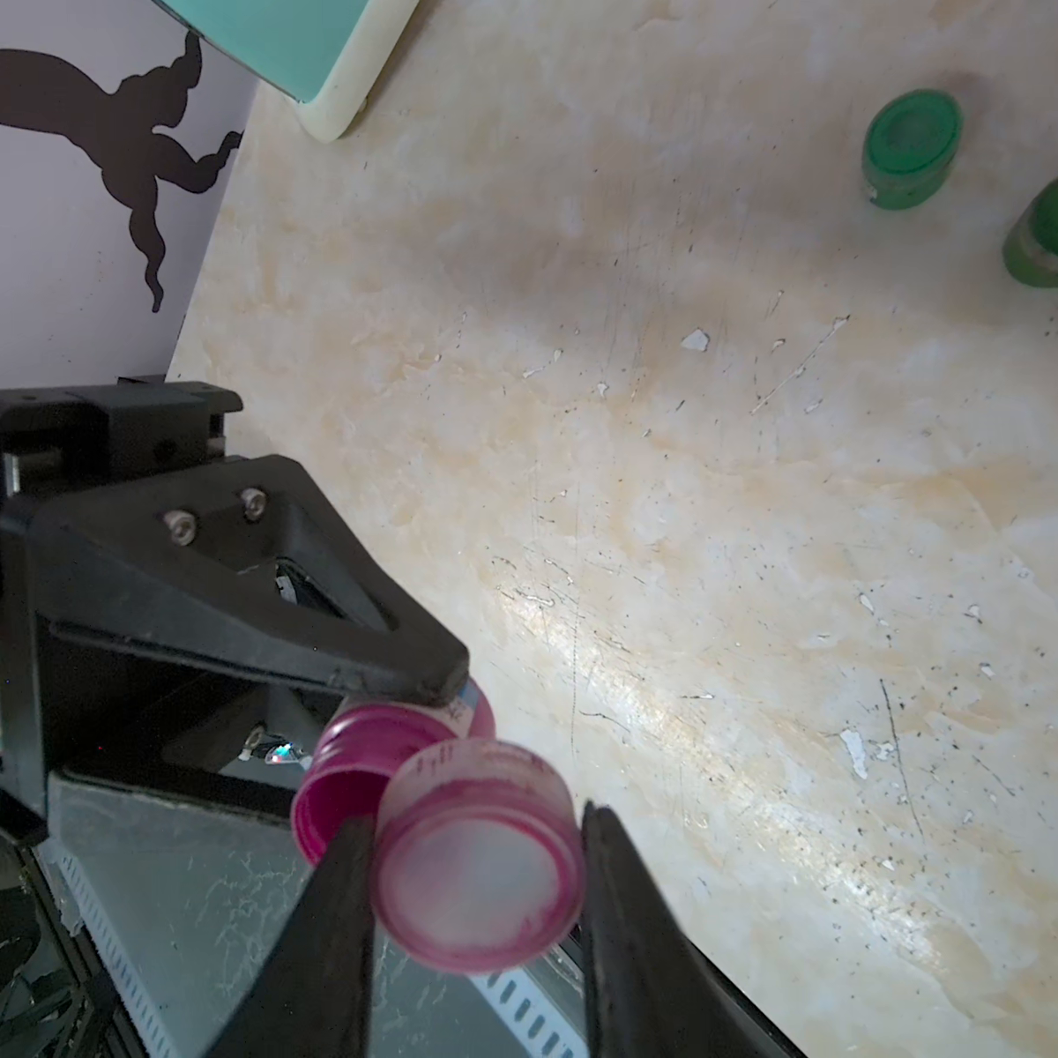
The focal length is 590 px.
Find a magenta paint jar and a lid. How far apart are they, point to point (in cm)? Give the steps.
Magenta paint jar: at (376, 733), depth ≈ 10.3 cm
Lid: at (475, 839), depth ≈ 8.5 cm
Difference across the image ≈ 1.9 cm
Depth difference = 10.3 - 8.5 = 1.8 cm
Total distance = √(difference across the image² + depth difference²) = √(1.9² + 1.8²) = 2.6 cm
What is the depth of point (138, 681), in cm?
14.0
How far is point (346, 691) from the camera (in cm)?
11.0
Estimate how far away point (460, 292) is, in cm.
40.1
